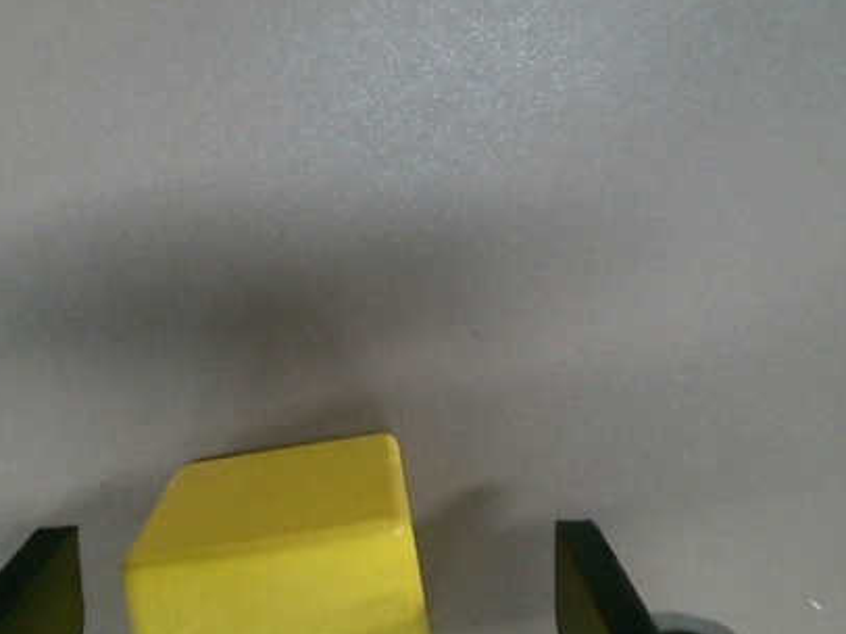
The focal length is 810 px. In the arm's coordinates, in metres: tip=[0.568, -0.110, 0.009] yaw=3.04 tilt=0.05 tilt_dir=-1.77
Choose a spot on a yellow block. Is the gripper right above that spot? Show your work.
Yellow block: at (271, 566)
Going straight down, the gripper lands at: (318, 538)
Error right in the image ≈ -0.007 m
Error up in the image ≈ 0.005 m, after correcting for the viewing angle (in raw pixels, the point is below the landing spot)
Image right, in the arm's axes = (cos(yaw), sin(yaw)) = (cos(3.04), sin(3.04)) = (-0.995, 0.101)
Image up, in the arm's axes = (-sin(yaw), cos(yaw)) = (-0.101, -0.995)
Move = error right × image right + error up × image up = -0.007 × (-0.995, 0.101) + 0.005 × (-0.101, -0.995) = (0.006, -0.006) m
Goal = tip + move = (0.568, -0.110) + (0.006, -0.006) = (0.574, -0.116) m
Distance to move = √(0.006² + (-0.006)²) = 0.008 m
Lined up (within 0.02 m)? 0.008 < 0.02, so yes
